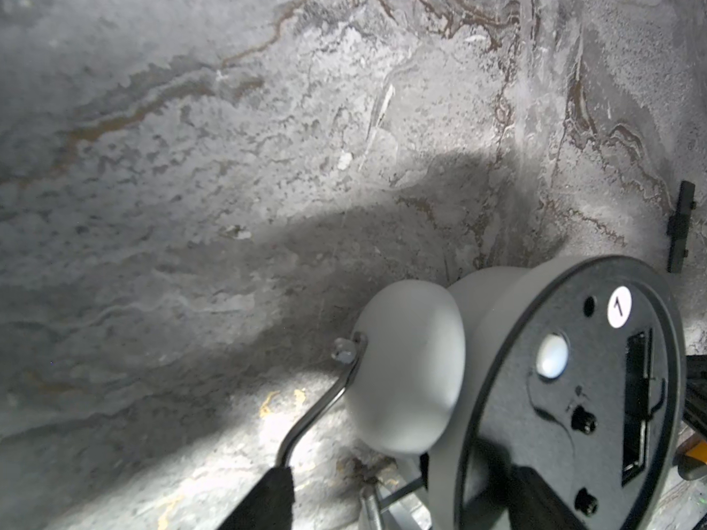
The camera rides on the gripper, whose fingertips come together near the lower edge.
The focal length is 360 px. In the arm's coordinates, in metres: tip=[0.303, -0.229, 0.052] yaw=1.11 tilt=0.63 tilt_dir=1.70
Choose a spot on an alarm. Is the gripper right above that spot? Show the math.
Alarm: at (563, 407)
Spot straight below the gripper: (344, 422)
Error right in the picture ≈ 0.050 m
Error up in the picture ≈ 0.014 m
Picture right, in the arm's axes = (cos(yaw), sin(yaw)) = (cos(1.11), sin(1.11)) = (0.445, 0.896)
Picture up, in the arm's axes = (-sin(yaw), cos(yaw)) = (-0.896, 0.445)
Move = error right × picture right + error up × picture up = 0.050 × (0.445, 0.896) + 0.014 × (-0.896, 0.445) = (0.010, 0.051) m
Target = tip + move = (0.303, -0.229) + (0.010, 0.051) = (0.313, -0.178) m
Length of the move = √(0.010² + 0.051²) = 0.052 m
Lined up (within 0.02 m)? 0.052 ≥ 0.02, so no
